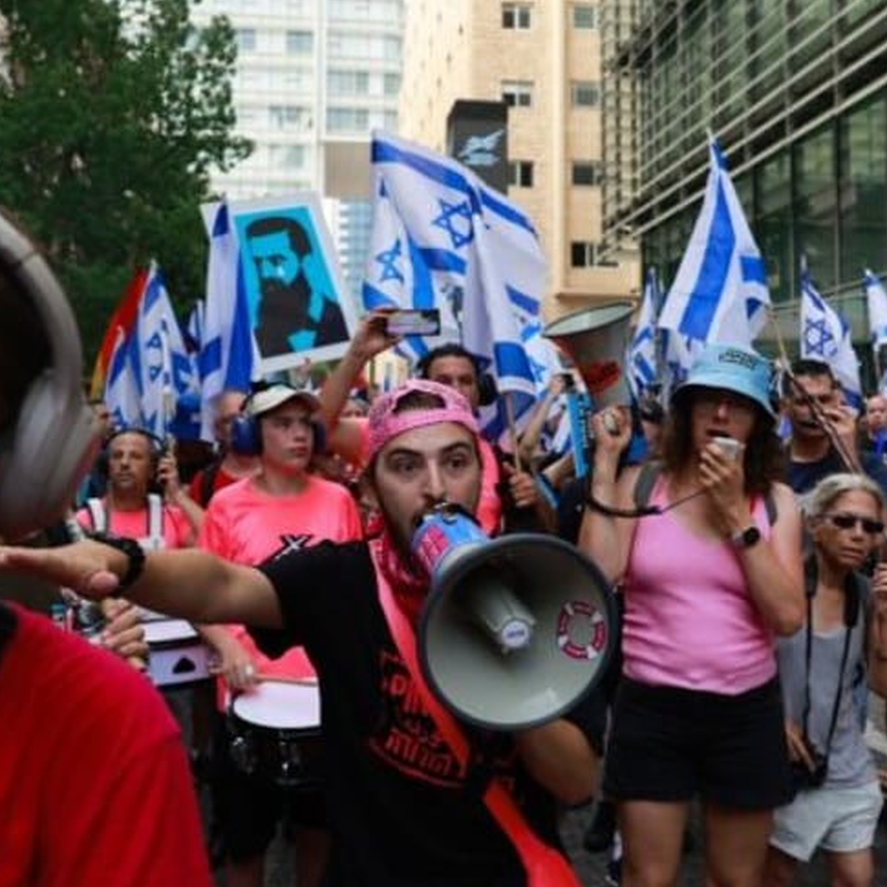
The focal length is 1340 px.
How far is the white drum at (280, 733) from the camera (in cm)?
379.7
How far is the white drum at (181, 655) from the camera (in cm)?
461.7
